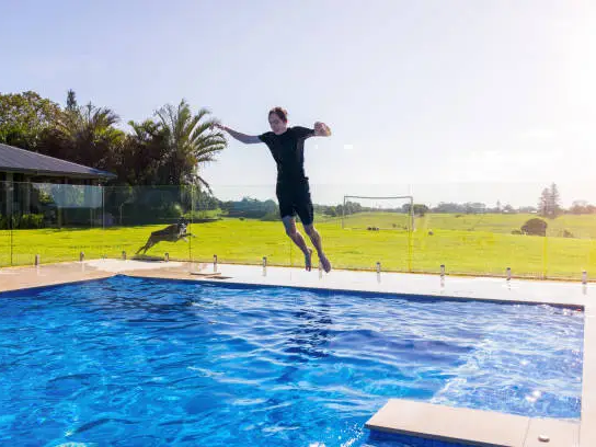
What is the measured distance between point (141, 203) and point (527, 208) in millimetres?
10127

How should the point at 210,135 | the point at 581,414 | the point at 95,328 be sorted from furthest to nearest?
the point at 210,135 > the point at 95,328 > the point at 581,414

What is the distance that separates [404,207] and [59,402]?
9.47 metres

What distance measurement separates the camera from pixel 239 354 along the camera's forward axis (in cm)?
655

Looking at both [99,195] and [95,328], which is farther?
[99,195]

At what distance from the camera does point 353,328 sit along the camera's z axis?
305 inches

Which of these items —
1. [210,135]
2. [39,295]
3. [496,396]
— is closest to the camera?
[496,396]

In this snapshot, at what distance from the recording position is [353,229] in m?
14.2

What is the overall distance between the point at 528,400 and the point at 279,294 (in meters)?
5.67

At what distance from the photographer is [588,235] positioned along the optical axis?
514 inches

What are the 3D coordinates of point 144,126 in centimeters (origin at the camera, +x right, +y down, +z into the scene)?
(-903, -569, 3318)

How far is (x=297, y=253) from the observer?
47.5 feet

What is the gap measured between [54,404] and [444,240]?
37.3 feet

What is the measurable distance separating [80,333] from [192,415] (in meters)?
3.35

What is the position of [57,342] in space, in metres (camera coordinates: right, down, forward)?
(-2.99, 1.48, 7.02)

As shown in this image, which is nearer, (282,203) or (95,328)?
(282,203)

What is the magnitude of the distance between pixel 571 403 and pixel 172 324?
5143 mm

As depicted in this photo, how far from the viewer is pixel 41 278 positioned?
10.9 meters

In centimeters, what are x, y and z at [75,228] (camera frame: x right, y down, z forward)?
(-619, 14, 1569)

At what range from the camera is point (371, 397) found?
517 centimetres

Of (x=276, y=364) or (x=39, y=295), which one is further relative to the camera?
(x=39, y=295)

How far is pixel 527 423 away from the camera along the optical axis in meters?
3.71

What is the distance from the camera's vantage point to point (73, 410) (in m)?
4.83
